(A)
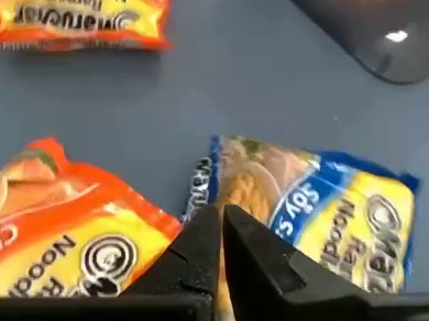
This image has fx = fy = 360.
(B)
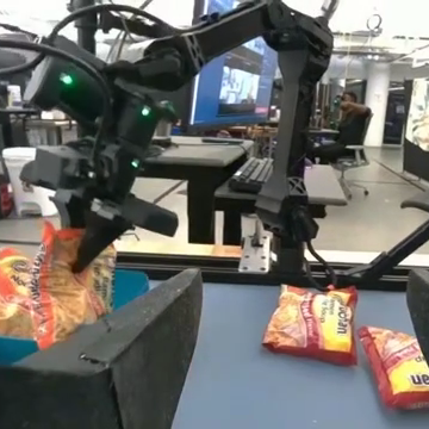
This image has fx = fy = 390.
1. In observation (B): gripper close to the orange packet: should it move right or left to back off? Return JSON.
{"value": "left"}
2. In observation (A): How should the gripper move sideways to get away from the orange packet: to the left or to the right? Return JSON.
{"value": "right"}
